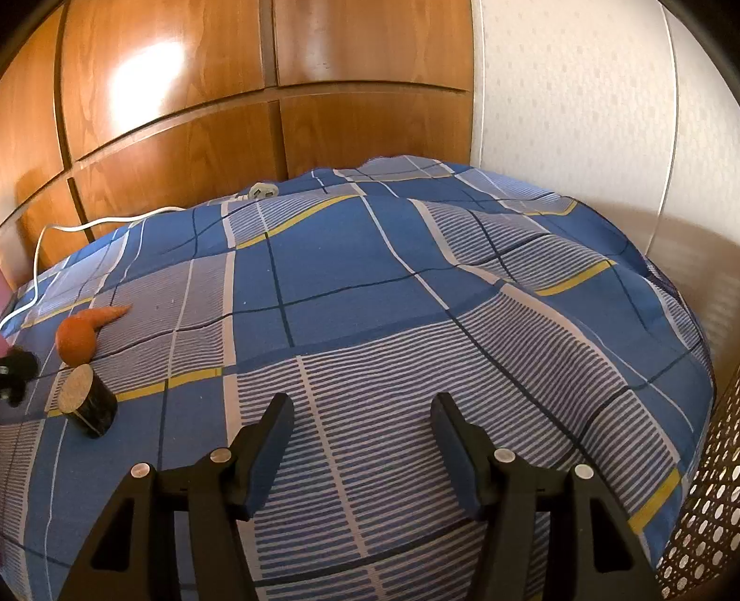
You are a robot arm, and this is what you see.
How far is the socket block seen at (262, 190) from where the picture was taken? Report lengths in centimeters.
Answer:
33.1
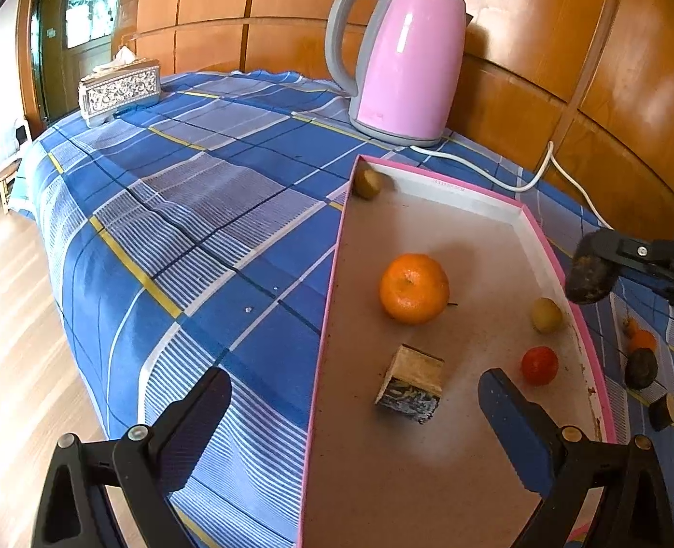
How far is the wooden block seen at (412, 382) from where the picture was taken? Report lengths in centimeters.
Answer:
11.9
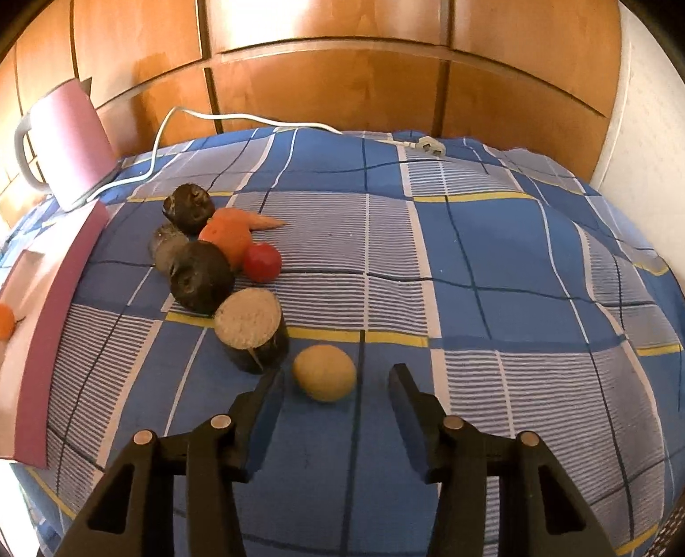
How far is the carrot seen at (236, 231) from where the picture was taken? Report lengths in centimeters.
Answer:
16.7
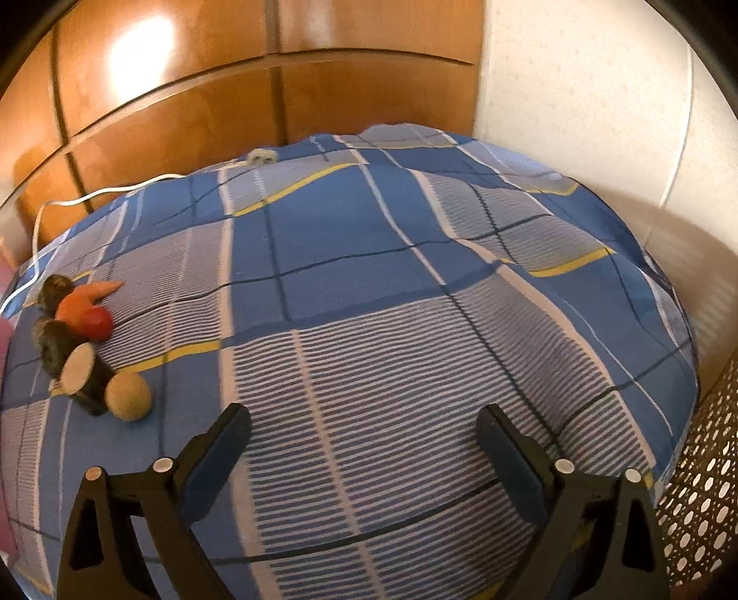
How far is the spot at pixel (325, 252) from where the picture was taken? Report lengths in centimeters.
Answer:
19.3
